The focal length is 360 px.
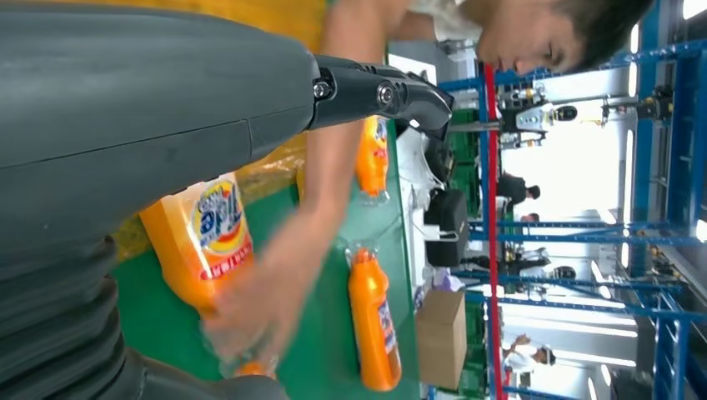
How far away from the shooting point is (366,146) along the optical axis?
0.60 meters

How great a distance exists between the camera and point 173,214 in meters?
0.29
